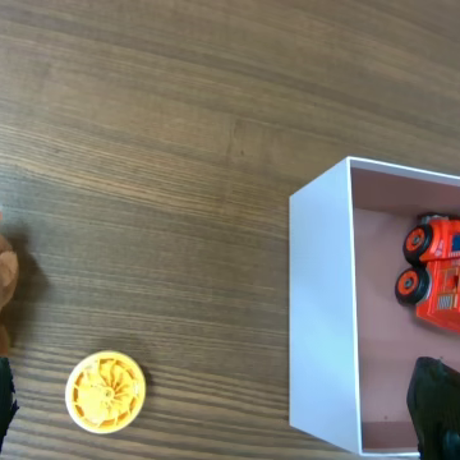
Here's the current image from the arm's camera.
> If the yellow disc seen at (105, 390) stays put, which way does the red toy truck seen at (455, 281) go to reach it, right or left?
Left.
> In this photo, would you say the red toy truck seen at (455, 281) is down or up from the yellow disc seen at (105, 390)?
Up.
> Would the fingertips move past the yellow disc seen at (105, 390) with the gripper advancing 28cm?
Yes.
